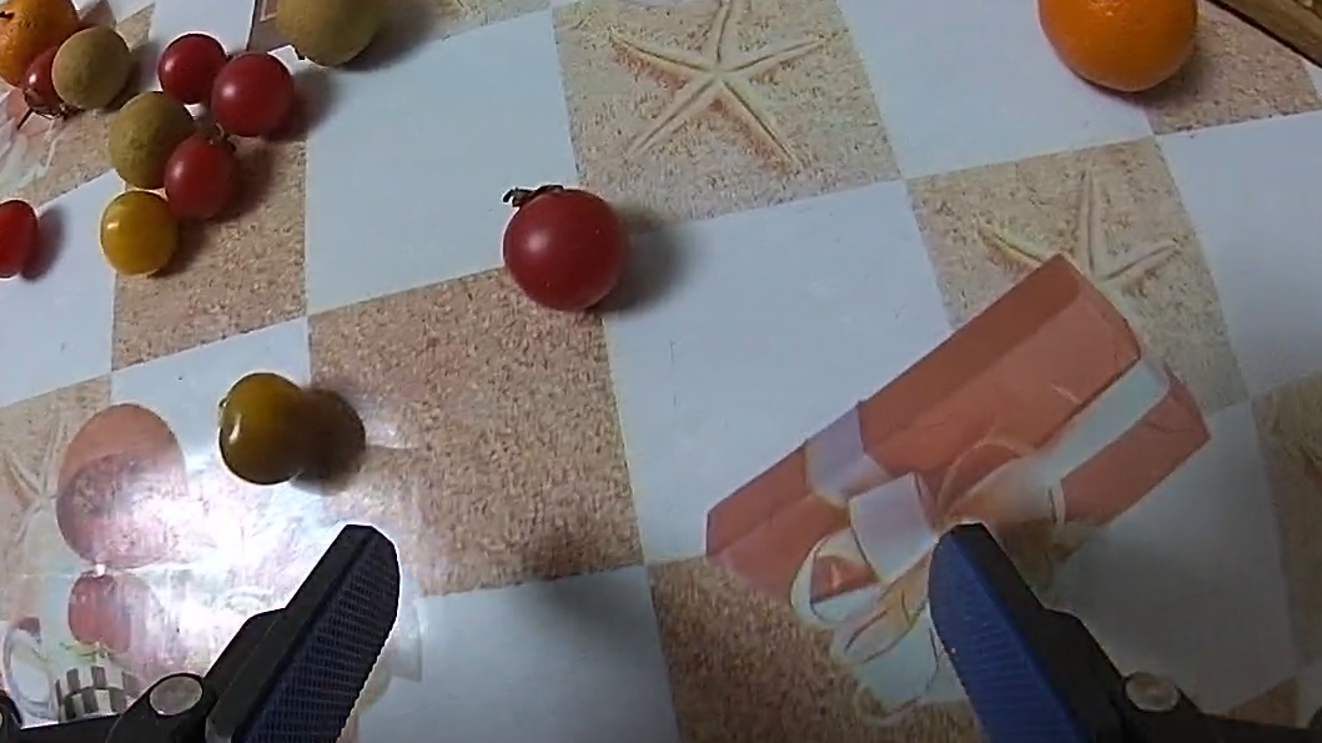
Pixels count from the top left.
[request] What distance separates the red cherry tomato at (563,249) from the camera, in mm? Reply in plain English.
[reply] Seen from the camera, the red cherry tomato at (563,249) lies at a depth of 135mm.
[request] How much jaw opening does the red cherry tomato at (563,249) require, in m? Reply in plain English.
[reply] The estimated width of the red cherry tomato at (563,249) is 0.023m.
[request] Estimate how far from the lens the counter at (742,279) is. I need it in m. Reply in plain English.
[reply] The counter at (742,279) appears at a camera distance of 0.149m.
